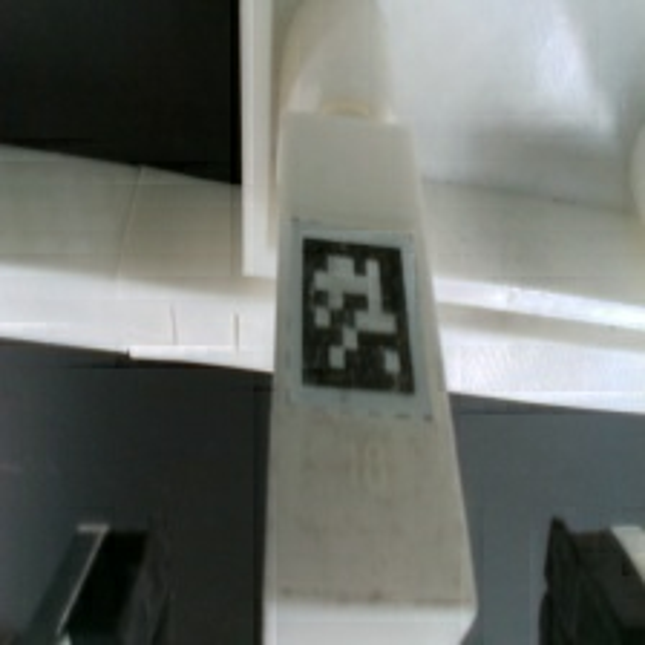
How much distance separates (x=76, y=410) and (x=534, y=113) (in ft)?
0.675

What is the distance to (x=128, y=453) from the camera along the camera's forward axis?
9.16 inches

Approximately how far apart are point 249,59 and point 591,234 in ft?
0.396

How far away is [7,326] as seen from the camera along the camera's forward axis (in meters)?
0.139

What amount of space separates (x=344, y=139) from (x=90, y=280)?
8.1 centimetres

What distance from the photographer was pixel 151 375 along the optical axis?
8.06 inches

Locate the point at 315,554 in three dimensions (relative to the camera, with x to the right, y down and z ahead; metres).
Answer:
(-0.002, 0.019, 0.066)

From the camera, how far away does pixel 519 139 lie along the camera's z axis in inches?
5.80

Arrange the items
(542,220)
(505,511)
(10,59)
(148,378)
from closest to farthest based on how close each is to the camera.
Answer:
(10,59) → (542,220) → (148,378) → (505,511)

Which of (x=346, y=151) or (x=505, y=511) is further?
(x=505, y=511)

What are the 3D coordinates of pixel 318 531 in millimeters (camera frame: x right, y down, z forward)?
(-1, 18, 68)

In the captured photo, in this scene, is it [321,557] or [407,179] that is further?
[407,179]

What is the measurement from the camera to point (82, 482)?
0.245 meters

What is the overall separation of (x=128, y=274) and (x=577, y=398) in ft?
0.505

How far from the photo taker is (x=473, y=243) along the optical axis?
0.478 feet

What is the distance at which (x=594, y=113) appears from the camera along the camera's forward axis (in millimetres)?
143

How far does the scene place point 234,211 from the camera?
15.2cm

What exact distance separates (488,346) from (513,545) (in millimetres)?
168

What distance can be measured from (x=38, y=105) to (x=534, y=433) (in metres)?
0.223

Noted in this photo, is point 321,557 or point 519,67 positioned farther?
point 519,67

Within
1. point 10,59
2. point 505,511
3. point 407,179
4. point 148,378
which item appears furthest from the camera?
point 505,511

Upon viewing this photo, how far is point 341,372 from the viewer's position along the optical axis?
79mm

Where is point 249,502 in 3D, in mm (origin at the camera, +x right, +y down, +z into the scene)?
(-44, 59, 257)
